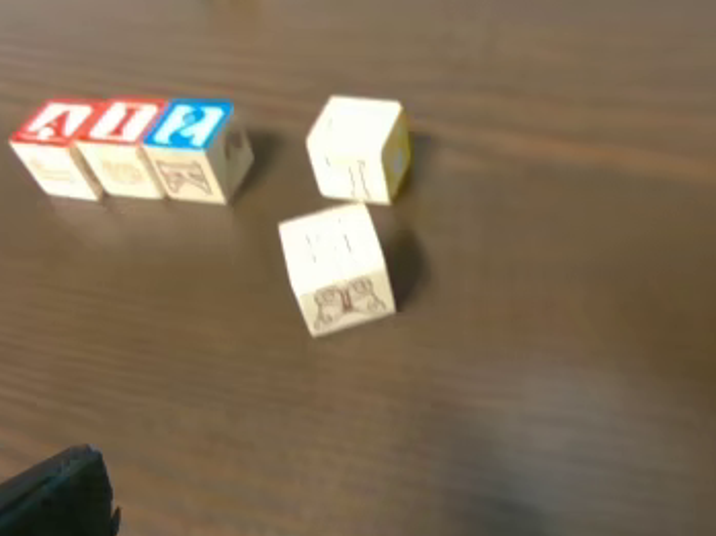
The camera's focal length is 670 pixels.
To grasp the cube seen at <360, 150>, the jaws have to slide left.
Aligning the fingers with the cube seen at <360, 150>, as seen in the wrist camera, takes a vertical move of 2 mm up.
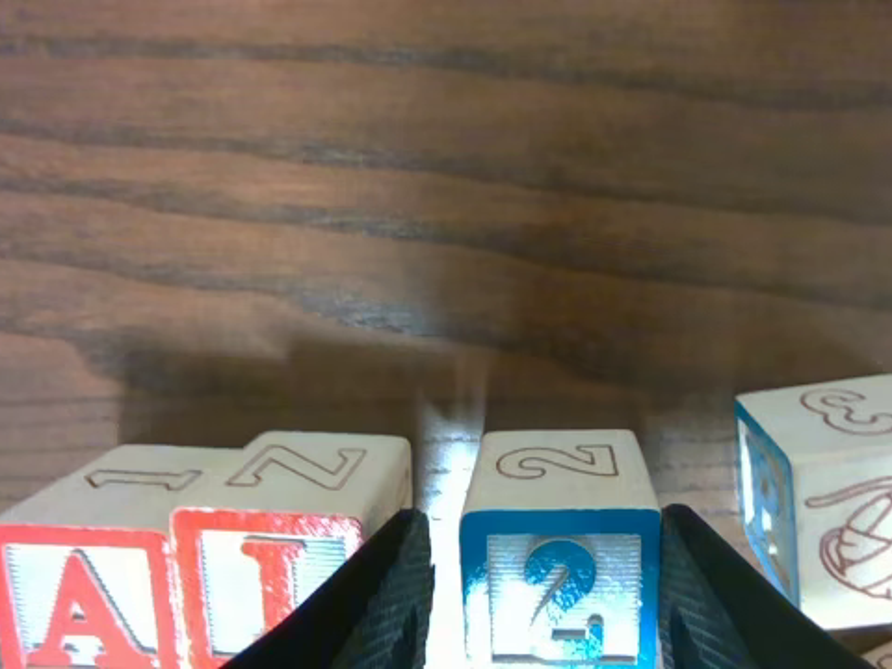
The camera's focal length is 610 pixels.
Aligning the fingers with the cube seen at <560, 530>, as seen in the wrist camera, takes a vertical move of 10 mm up.
